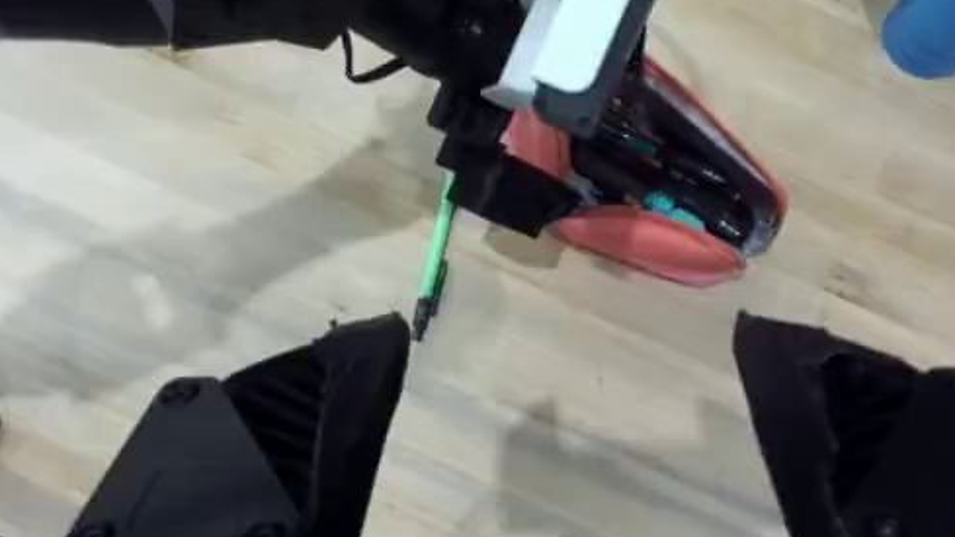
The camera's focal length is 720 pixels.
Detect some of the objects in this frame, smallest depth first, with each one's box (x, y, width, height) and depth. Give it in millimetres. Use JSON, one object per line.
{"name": "orange object", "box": [504, 59, 283, 228], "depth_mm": 497}
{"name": "pink pencil case", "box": [504, 59, 283, 228], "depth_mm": 528}
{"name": "green pen", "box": [412, 172, 45, 170], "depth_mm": 538}

